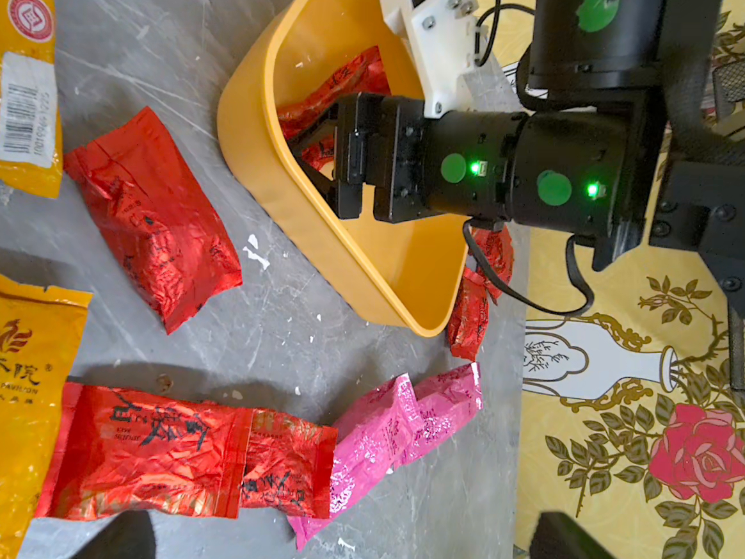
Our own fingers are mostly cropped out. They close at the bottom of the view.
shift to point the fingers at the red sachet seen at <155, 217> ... 86 mm left / 25 mm up.
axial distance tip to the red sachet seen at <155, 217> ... 137 mm.
